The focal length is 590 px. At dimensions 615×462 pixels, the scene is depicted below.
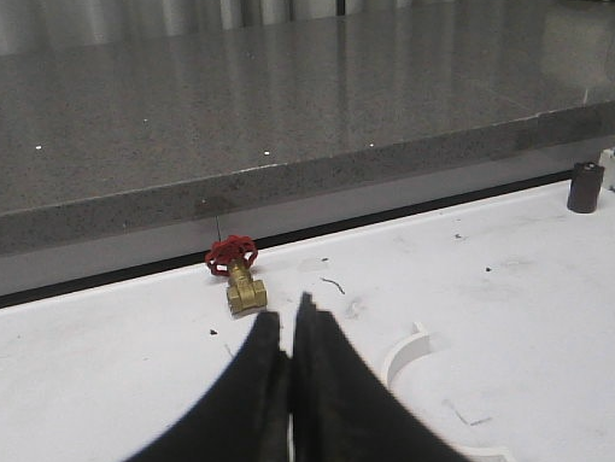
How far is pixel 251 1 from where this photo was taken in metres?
1.127

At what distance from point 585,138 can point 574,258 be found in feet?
0.623

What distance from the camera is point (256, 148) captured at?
0.627 meters

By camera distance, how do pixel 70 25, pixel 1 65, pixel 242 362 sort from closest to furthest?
pixel 242 362, pixel 1 65, pixel 70 25

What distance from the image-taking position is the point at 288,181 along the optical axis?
0.606 meters

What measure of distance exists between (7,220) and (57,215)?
0.041 m

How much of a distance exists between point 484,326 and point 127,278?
348mm

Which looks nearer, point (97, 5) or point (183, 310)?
point (183, 310)

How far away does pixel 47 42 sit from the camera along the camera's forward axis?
1.065 metres

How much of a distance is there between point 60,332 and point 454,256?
1.262 feet

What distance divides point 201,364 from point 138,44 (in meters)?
0.748

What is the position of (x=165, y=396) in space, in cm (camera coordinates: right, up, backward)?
(-11.0, -12.8, -46.3)

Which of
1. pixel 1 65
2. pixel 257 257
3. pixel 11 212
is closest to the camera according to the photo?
pixel 11 212

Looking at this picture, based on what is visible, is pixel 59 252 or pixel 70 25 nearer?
pixel 59 252

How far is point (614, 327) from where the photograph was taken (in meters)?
0.505

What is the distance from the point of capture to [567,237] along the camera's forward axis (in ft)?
2.060

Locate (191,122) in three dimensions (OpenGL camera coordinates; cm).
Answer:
(-13.9, 13.0, -70.3)

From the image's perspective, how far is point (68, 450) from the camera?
0.423 m

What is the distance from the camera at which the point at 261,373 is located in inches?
3.79

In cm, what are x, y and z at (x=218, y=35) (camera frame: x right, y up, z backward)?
(-16.4, 36.1, -108.5)

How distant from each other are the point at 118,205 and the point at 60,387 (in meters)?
0.172

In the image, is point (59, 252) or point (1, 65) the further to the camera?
point (1, 65)

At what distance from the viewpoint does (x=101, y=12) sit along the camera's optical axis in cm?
103.6
